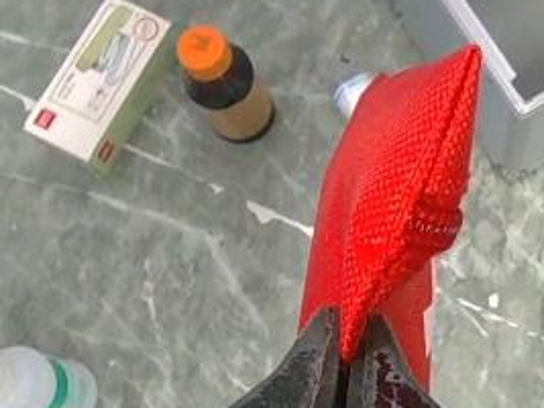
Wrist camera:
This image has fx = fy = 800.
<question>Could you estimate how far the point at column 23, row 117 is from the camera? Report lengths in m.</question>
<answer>I'd say 0.604 m.</answer>
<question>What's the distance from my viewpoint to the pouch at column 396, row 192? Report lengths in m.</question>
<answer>That's 0.126 m.</answer>
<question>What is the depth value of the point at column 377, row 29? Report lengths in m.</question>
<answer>0.565 m or so.</answer>
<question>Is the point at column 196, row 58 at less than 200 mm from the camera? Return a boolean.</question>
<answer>false</answer>
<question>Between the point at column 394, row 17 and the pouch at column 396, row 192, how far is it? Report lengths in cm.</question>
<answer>I get 46.3 cm.</answer>
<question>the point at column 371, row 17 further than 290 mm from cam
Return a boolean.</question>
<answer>true</answer>
